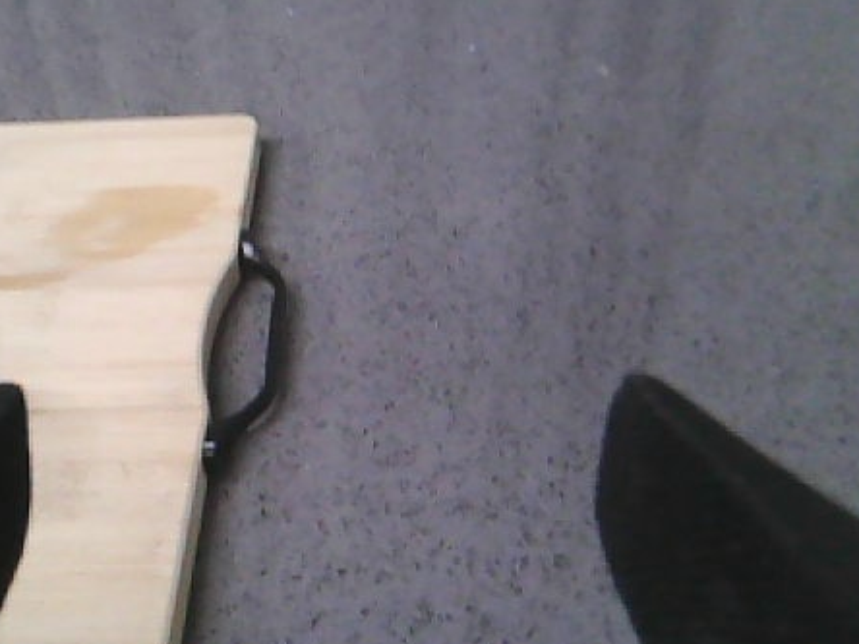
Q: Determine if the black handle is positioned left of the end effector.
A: Yes.
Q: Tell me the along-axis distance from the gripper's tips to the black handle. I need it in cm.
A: About 17.0cm.
